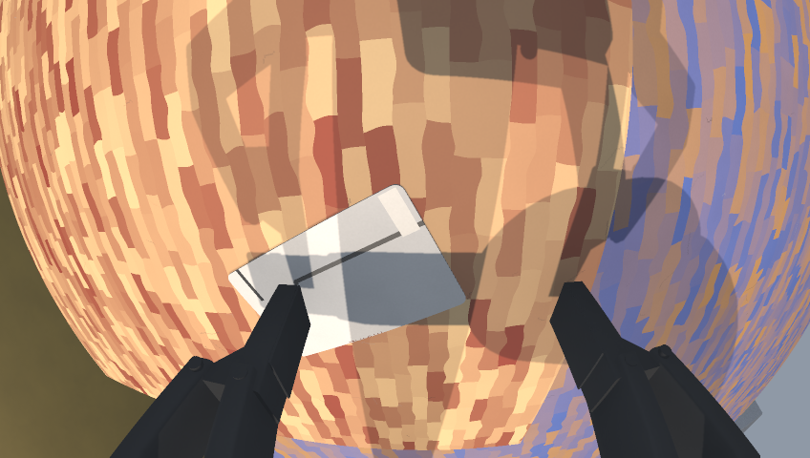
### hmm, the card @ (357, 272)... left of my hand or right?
left

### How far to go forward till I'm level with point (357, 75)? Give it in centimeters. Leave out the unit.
1.5

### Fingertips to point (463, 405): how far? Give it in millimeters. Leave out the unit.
89

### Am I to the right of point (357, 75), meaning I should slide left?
Yes

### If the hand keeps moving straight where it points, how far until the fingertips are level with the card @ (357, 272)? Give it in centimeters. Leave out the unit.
1.1

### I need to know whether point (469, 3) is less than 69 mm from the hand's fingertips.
No

